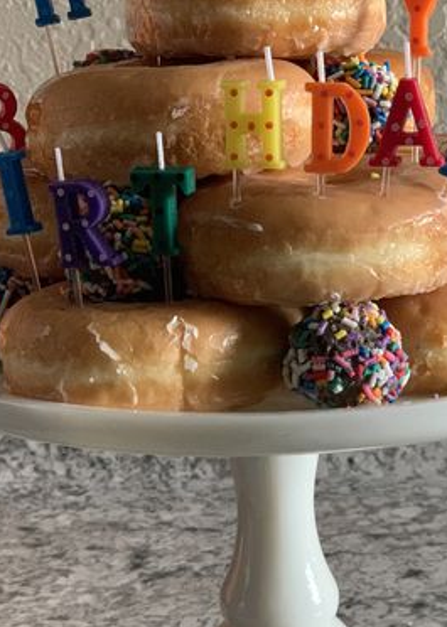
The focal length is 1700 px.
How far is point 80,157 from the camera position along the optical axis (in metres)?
0.83

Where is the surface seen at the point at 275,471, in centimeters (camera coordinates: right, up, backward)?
(3, -8, -90)

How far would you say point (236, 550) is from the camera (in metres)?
0.92

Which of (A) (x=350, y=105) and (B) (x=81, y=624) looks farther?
(B) (x=81, y=624)

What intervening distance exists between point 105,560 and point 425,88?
1.67ft

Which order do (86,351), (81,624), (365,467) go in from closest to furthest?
1. (86,351)
2. (81,624)
3. (365,467)

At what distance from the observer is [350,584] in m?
1.22

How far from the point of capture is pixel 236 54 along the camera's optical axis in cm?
85

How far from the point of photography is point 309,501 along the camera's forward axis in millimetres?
920

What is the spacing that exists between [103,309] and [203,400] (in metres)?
0.07

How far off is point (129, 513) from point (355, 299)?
63 cm

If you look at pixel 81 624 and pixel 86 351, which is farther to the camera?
pixel 81 624

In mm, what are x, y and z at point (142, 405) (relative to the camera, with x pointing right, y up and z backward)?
(-37, -42, -770)

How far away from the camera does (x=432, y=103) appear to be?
94 cm

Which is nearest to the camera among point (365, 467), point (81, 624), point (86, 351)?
point (86, 351)

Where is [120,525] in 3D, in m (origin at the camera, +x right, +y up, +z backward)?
(-0.08, -0.17, -1.35)

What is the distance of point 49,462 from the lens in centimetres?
141

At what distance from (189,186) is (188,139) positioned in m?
0.03

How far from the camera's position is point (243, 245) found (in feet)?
2.54

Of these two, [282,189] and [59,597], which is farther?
[59,597]

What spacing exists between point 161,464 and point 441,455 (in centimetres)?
23

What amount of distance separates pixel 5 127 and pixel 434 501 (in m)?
0.57

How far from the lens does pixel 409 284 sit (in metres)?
0.79
